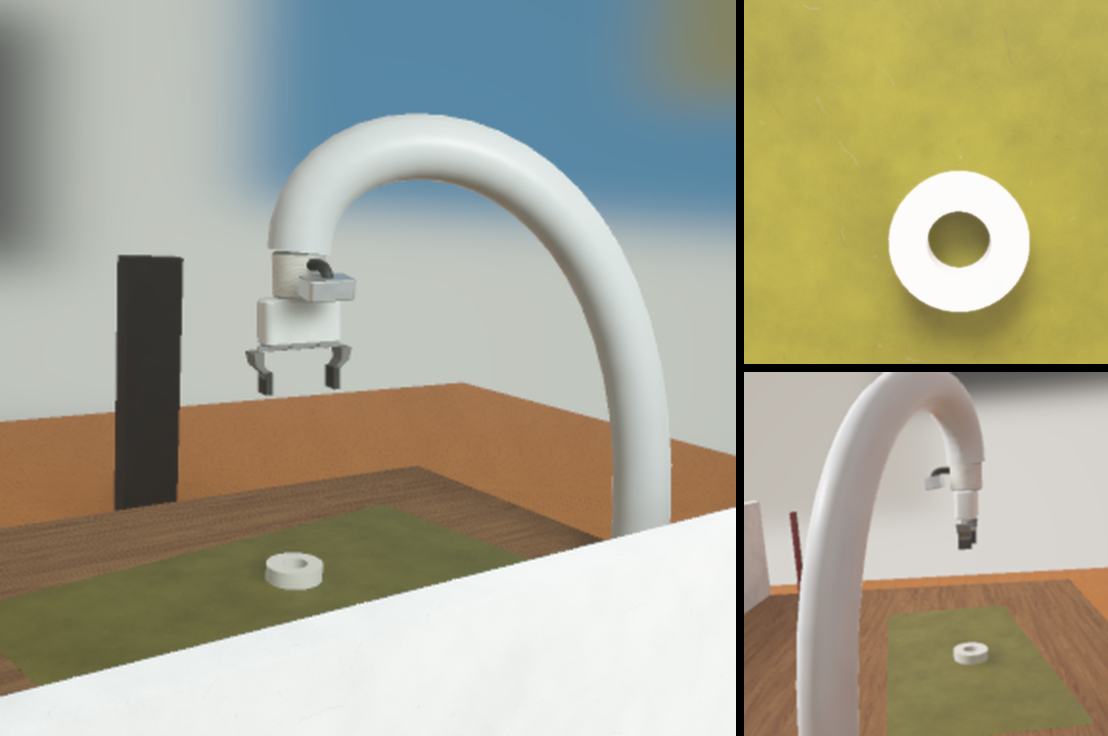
1. Depth of the spot at (1067, 351) from the viewer?
(A) 34.6 centimetres
(B) 67.9 centimetres
A
2. How far is the spot at (1051, 125) from me, looking through this camera?
(A) 33.9 centimetres
(B) 10.7 centimetres
(C) 15.7 centimetres
(D) 23.1 centimetres
A
3. Can you tell how far the spot at (779, 109) is from the camera?
(A) 20.1 centimetres
(B) 34.5 centimetres
B
4. Quick one: depth of the spot at (1102, 17)?
(A) 9.5 centimetres
(B) 33.4 centimetres
(C) 17.8 centimetres
B
